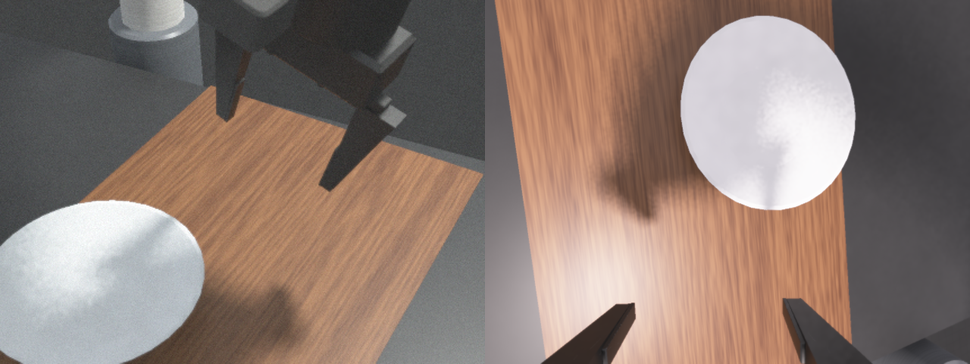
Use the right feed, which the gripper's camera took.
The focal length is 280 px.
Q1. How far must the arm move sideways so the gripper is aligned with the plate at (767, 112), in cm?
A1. right: 4 centimeters

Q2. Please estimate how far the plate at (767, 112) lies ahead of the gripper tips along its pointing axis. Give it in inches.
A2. 4 inches

